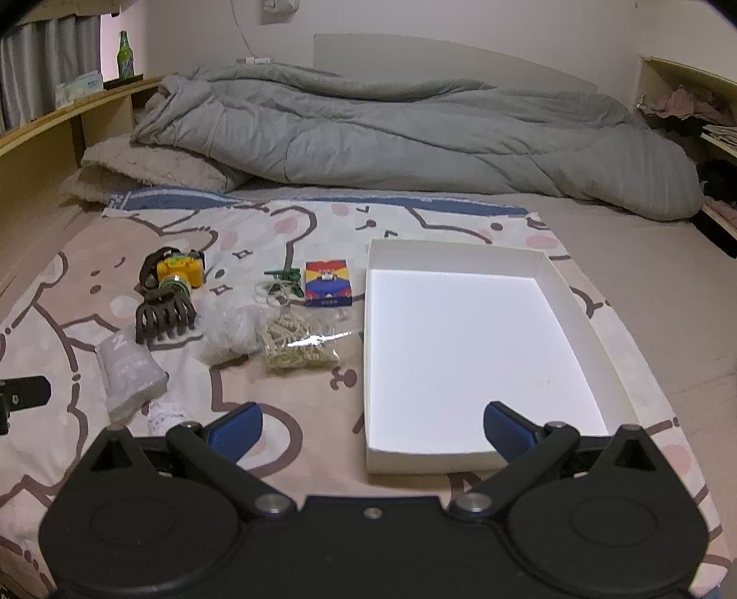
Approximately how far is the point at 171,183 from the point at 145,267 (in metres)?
0.32

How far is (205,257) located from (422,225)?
15.09 inches

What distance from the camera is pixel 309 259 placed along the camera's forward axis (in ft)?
1.69

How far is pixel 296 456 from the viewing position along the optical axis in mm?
277

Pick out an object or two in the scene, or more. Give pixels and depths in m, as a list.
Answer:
- white box (470,341): 0.397 m
- grey duvet (415,138): 0.750 m
- cartoon-print sheet (286,415): 0.309 m

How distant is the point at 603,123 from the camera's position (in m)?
0.89

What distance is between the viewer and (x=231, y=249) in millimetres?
534

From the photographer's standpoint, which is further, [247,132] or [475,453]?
[247,132]

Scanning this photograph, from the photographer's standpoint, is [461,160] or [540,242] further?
[461,160]

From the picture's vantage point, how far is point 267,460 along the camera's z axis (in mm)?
268

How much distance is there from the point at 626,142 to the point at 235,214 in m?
1.19

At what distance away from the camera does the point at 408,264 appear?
49.4 centimetres

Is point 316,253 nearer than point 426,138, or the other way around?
point 316,253

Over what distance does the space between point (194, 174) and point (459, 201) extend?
60.5cm

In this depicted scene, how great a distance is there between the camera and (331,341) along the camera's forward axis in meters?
0.38

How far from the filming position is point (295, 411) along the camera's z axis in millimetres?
315

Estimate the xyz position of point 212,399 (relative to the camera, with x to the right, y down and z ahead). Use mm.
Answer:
(-164, 81, 310)

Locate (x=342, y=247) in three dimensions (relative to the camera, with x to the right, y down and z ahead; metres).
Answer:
(-0.054, -0.115, 0.539)
